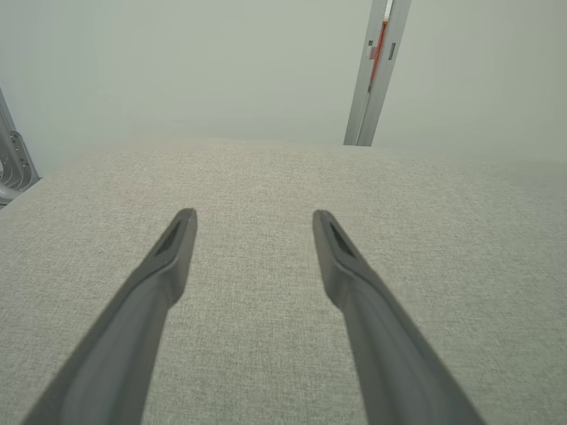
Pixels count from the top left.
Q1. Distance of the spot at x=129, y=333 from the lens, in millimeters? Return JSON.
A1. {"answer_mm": 59}

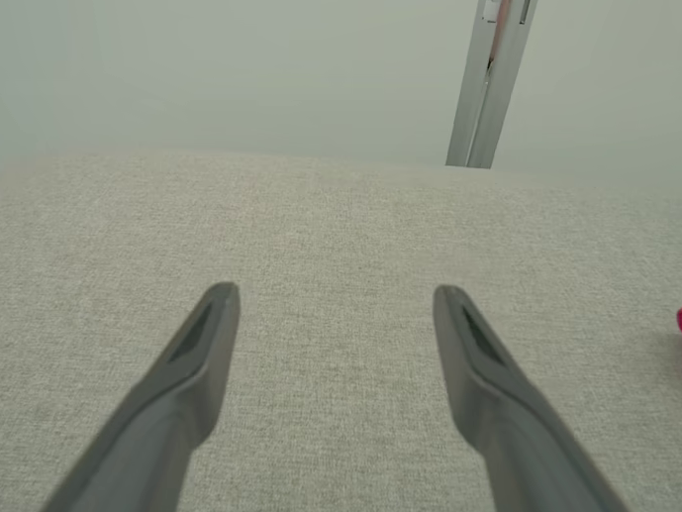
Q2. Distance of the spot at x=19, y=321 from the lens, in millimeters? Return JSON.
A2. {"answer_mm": 253}

